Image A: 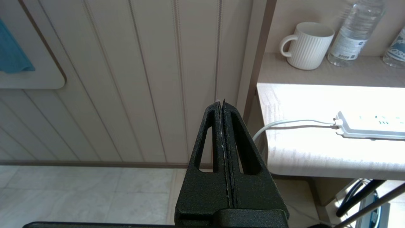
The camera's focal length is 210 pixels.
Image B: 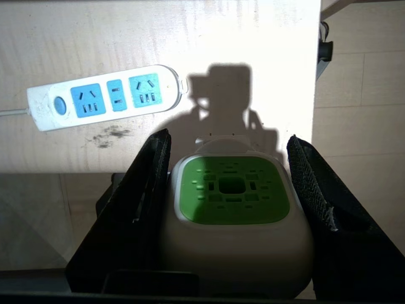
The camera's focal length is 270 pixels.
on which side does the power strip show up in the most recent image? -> left
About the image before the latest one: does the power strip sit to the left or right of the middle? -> right
